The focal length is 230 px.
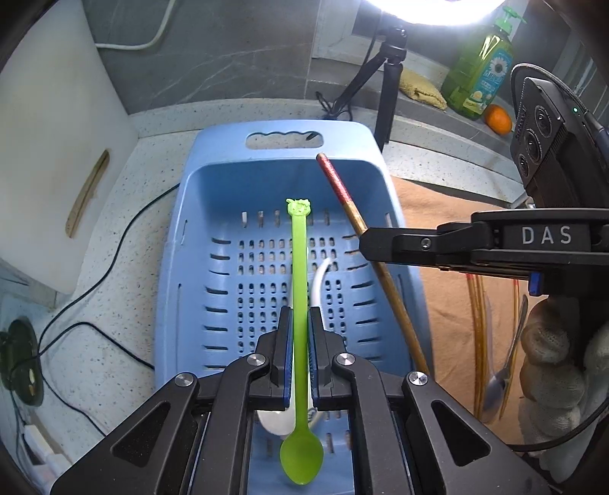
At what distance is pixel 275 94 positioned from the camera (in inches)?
11.34

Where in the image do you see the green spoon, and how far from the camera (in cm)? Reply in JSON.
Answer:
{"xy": [299, 267], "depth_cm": 12.3}

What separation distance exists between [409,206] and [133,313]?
321 mm

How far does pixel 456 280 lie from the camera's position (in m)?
0.212

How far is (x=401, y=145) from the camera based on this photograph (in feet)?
1.186

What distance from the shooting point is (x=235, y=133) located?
8.05 inches

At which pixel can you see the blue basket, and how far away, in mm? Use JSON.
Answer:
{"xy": [182, 236], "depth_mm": 165}

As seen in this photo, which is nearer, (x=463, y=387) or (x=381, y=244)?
(x=381, y=244)

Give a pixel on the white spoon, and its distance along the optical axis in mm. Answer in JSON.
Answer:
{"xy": [319, 282], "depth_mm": 209}

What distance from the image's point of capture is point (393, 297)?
0.407ft

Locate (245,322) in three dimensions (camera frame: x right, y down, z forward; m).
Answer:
(-0.051, 0.063, 0.203)

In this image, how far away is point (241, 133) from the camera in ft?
0.672

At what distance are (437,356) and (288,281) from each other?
0.528 feet

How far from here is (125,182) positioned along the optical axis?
0.259 metres

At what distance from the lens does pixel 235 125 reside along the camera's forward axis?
21.1 centimetres

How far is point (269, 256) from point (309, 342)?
145 mm

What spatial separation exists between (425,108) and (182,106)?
39.3 cm

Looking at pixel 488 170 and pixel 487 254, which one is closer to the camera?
pixel 487 254

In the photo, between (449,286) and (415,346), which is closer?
(415,346)

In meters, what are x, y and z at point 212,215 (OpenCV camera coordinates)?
(-0.090, -0.038, 0.225)
